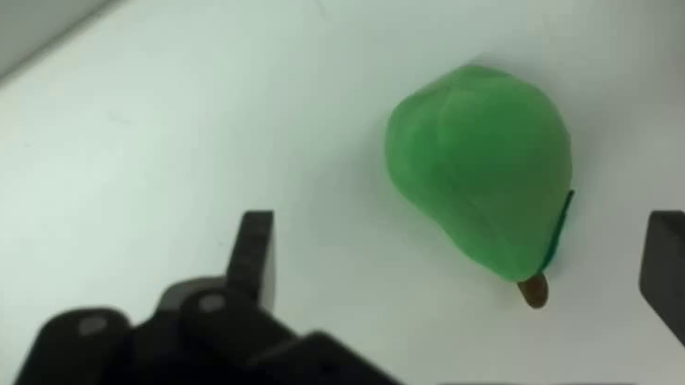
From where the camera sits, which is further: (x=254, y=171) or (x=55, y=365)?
(x=254, y=171)

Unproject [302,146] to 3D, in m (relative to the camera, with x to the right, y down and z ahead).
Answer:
(-0.017, -0.019, 0.283)

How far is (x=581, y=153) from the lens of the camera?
289 millimetres

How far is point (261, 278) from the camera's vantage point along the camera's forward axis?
12.9 centimetres

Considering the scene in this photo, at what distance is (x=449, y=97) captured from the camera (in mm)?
246

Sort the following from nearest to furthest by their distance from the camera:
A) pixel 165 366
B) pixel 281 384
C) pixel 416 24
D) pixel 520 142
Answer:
pixel 281 384 → pixel 165 366 → pixel 520 142 → pixel 416 24

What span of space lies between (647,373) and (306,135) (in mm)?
180

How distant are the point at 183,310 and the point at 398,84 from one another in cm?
18.5

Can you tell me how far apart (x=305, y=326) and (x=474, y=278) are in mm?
75

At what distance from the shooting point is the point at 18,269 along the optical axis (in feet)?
0.945

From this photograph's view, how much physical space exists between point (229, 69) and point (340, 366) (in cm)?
20.2

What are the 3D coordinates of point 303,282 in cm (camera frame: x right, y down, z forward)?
(-1.7, 3.8, 29.4)

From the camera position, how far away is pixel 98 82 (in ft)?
0.899

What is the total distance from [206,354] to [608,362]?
24.6 centimetres

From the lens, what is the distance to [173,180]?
0.284 m

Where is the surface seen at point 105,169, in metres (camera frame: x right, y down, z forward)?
(-0.099, -0.010, 0.281)

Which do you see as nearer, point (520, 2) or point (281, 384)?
point (281, 384)

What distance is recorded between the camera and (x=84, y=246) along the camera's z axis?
287 mm

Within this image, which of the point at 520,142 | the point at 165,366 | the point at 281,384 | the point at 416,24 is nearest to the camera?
the point at 281,384

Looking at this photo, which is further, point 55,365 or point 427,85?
point 427,85

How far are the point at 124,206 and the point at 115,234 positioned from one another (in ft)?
0.042

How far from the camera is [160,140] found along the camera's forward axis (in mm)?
280

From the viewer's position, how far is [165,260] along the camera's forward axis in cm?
29.0
